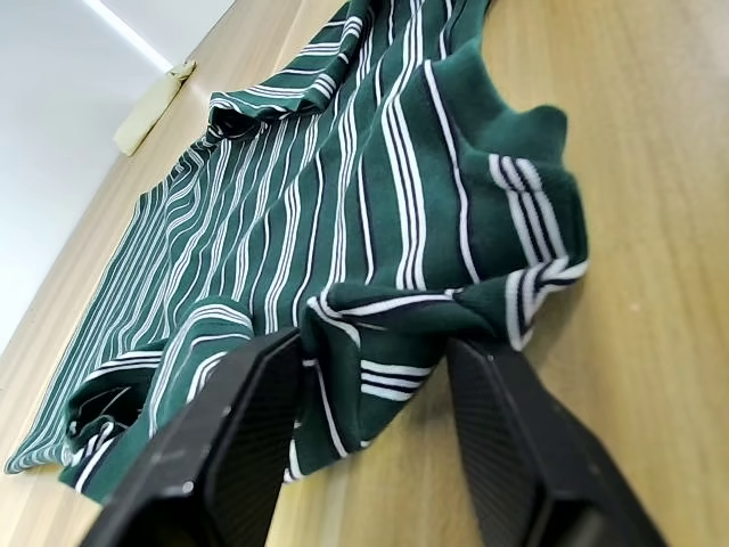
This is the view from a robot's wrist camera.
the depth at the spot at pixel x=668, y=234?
9.2 centimeters
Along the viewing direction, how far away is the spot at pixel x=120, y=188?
57.9 centimeters
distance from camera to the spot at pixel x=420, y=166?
13.0 centimeters
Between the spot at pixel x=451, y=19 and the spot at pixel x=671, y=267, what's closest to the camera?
the spot at pixel x=671, y=267
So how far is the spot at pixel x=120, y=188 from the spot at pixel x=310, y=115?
50.2 centimeters
